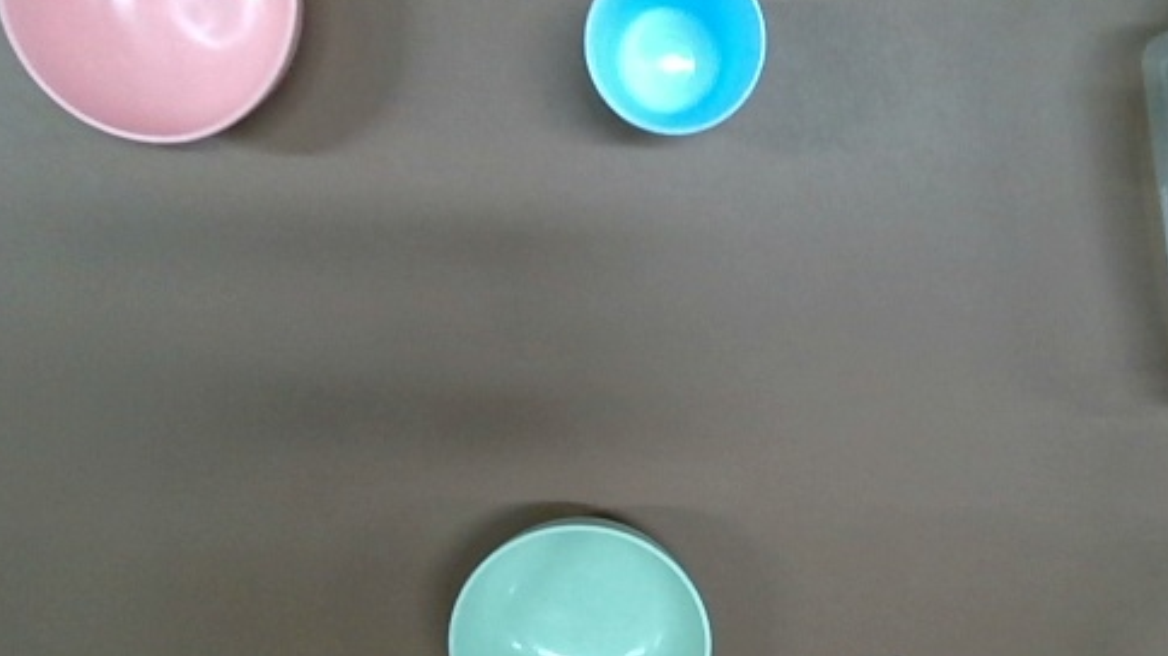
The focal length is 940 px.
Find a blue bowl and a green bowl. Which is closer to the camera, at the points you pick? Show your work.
Blue bowl: pixel (674, 27), depth ≈ 46.5 cm
Green bowl: pixel (582, 645), depth ≈ 52.6 cm
Comparison: 46.5 < 52.6
Answer: blue bowl
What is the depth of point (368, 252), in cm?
49.1
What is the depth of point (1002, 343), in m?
0.50
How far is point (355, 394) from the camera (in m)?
0.51
